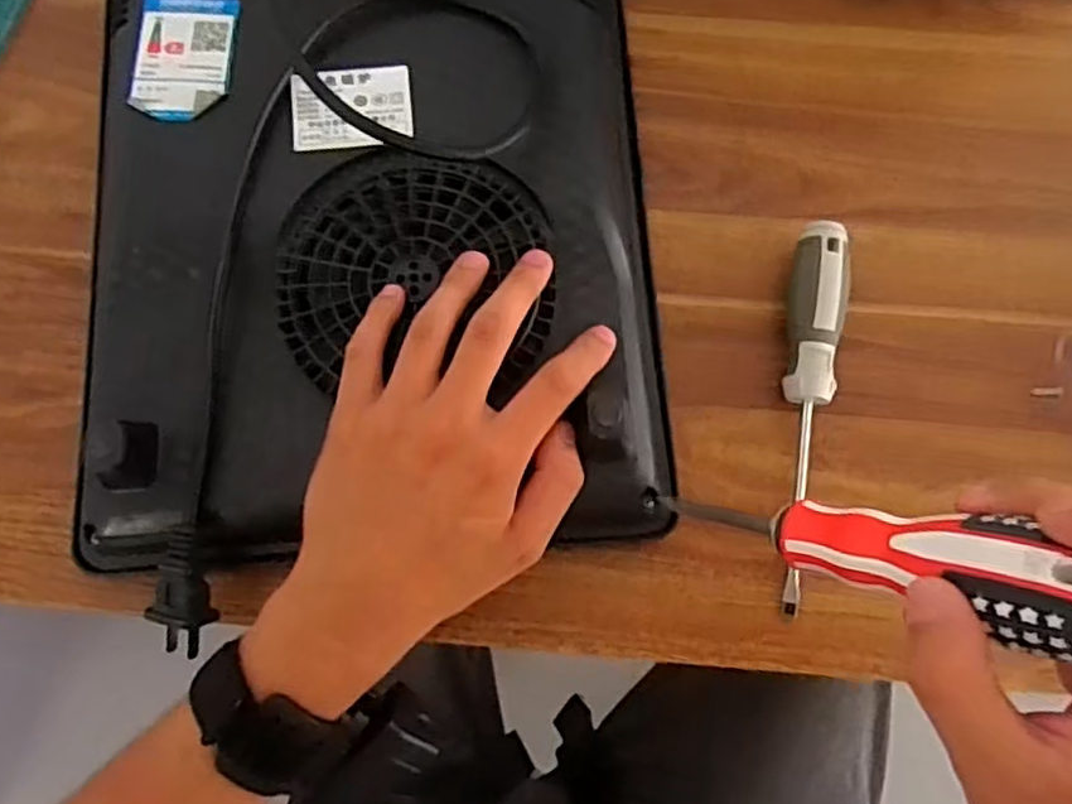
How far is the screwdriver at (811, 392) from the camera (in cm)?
37.9
